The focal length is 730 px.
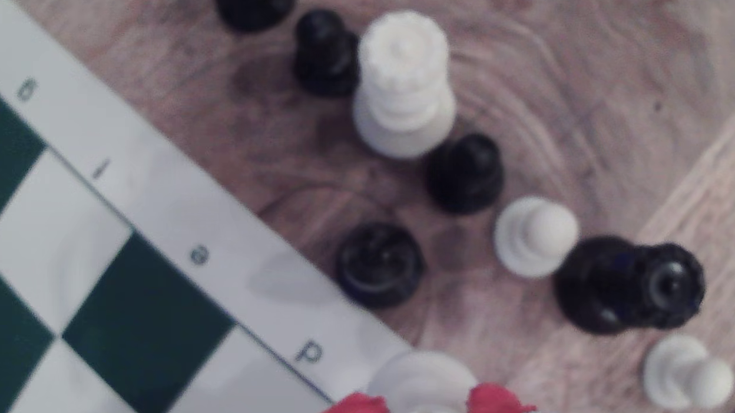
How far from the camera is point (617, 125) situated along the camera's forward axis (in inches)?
6.95

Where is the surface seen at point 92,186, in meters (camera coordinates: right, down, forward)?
(-0.074, -0.006, 0.182)

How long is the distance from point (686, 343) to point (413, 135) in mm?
85

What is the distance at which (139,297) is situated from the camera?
178 millimetres

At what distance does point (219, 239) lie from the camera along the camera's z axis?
0.18 m

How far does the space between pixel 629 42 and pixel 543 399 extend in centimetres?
9.6

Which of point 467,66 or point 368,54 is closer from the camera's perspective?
point 368,54

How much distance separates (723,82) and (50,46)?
0.625 ft

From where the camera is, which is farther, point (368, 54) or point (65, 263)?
point (65, 263)

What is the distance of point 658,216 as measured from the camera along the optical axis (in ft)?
0.57

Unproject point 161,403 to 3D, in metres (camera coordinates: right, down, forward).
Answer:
(-0.053, 0.050, 0.174)

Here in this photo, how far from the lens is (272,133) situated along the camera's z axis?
7.15 inches

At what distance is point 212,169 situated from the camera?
0.18 metres

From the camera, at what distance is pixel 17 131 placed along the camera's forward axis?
0.18 m

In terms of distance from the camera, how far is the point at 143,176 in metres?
0.18

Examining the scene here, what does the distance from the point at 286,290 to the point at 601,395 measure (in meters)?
0.08

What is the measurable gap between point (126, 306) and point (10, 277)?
0.127 feet

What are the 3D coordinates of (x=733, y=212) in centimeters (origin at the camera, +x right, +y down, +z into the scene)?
(9.7, 0.0, 17.2)

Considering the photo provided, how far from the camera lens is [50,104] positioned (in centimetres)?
18.5

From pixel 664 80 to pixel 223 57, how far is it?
11.7 centimetres
